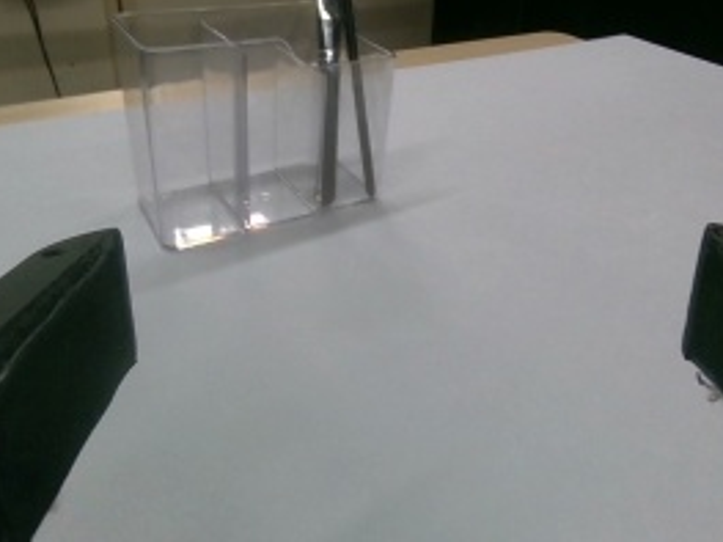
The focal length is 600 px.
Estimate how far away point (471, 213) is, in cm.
34.3
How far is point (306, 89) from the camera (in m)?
0.284
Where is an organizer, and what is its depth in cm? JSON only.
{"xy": [257, 122], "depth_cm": 28.0}
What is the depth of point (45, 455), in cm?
6.7
